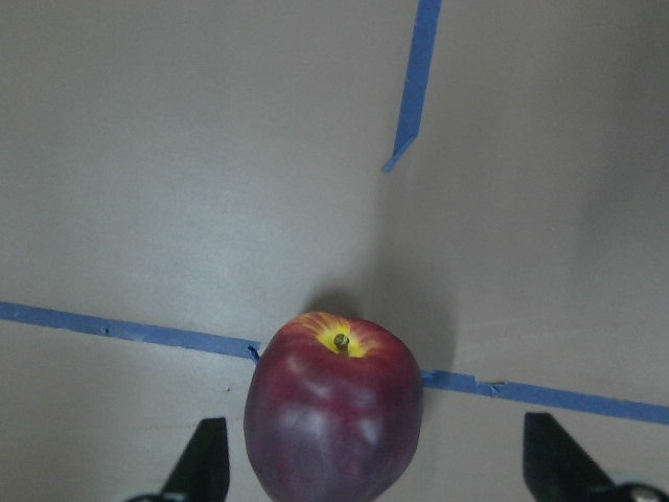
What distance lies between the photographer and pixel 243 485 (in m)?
0.27

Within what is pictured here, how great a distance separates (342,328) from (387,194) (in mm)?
66

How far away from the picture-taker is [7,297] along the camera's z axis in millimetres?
255

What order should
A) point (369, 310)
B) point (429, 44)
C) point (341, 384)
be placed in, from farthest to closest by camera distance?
point (369, 310) → point (429, 44) → point (341, 384)

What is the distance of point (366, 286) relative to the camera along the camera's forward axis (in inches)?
9.38

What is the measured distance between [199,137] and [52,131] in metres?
0.07

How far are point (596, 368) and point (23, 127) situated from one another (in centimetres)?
30.4

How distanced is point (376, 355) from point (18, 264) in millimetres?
191

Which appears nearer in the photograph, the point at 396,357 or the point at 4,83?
the point at 396,357

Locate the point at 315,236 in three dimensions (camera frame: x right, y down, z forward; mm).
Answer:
(-10, -7, 235)

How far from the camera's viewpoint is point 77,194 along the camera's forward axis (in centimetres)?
24.0

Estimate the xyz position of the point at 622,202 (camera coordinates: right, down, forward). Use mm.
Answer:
(130, -22, 221)

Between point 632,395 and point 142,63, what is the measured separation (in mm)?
285

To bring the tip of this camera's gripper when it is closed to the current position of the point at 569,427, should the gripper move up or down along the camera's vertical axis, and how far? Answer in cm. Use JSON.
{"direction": "down", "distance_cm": 3.2}

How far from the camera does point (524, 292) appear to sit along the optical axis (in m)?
0.23

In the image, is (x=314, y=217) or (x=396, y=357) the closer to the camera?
(x=396, y=357)

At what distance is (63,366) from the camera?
26.1 cm

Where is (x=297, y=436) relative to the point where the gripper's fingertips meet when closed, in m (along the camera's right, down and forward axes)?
(-0.027, 0.015, 0.029)

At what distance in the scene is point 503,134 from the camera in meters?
0.22

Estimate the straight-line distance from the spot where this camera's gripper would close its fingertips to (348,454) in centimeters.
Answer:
3.5

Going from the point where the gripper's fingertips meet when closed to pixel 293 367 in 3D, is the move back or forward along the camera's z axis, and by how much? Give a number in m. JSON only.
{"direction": "forward", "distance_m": 0.035}

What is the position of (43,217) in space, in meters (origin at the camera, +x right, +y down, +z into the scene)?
(-0.148, -0.017, 0.244)

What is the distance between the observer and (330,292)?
9.46 inches

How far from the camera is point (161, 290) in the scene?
0.810 feet

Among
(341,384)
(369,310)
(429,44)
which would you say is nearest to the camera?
(341,384)

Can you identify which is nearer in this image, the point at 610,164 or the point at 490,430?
the point at 610,164

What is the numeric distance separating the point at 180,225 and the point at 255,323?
6.1 centimetres
